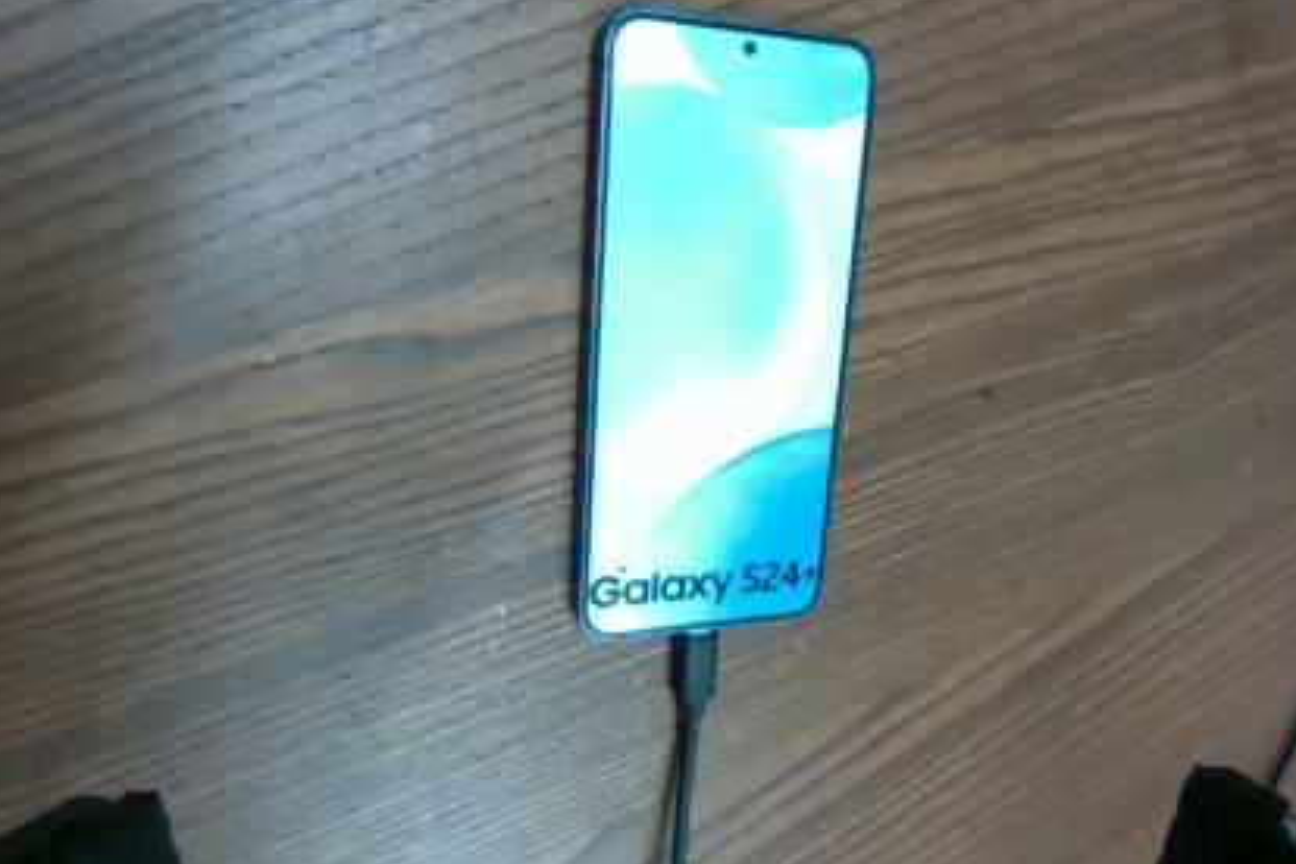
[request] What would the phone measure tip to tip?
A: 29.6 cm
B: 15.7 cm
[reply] B: 15.7 cm
